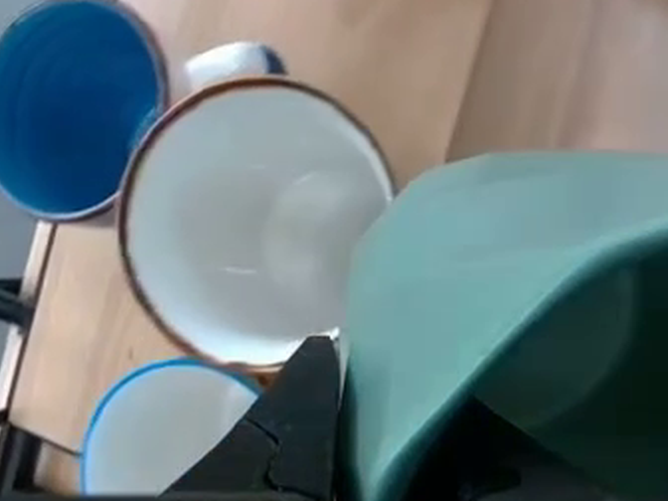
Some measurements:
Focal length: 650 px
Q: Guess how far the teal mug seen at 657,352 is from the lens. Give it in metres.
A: approx. 0.141 m
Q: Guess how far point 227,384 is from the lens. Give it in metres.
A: approx. 0.212 m
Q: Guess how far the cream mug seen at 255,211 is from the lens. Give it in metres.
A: approx. 0.206 m
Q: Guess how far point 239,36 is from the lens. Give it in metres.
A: approx. 0.334 m
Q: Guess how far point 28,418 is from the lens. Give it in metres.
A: approx. 0.352 m
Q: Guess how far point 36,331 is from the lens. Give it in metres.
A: approx. 0.354 m
